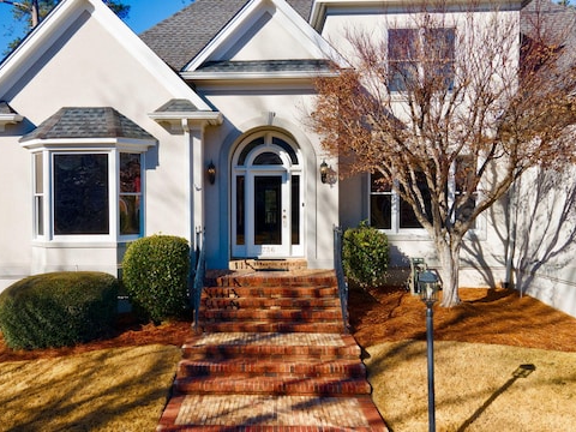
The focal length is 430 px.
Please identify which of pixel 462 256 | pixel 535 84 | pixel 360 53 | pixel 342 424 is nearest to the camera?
pixel 342 424

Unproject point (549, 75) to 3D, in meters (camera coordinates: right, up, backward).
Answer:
(4.62, 2.51, -8.06)

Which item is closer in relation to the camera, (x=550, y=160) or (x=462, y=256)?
(x=550, y=160)

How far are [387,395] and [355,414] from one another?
2.13ft

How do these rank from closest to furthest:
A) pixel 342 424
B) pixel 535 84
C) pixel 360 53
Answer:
pixel 342 424 < pixel 535 84 < pixel 360 53

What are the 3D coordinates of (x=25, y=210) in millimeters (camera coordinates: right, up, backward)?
(-6203, 127, -9685)

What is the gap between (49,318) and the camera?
7641mm

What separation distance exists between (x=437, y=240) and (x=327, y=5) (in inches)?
278

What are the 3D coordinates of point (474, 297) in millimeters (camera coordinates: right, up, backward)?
(4422, -1934, -10651)

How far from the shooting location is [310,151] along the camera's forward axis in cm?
1044

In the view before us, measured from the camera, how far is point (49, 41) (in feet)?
31.5

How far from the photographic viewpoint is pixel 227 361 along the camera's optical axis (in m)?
6.94

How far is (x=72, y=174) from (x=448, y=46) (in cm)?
835

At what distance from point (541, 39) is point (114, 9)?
2121 cm

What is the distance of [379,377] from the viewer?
673cm

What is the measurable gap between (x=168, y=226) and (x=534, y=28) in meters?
8.51

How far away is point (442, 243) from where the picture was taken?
30.4 ft

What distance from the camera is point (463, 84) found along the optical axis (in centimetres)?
802

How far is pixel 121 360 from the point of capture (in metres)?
7.04

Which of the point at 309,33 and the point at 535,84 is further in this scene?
the point at 309,33

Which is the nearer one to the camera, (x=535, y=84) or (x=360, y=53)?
(x=535, y=84)

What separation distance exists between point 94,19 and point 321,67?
5425 millimetres

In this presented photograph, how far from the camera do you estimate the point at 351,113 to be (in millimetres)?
9218
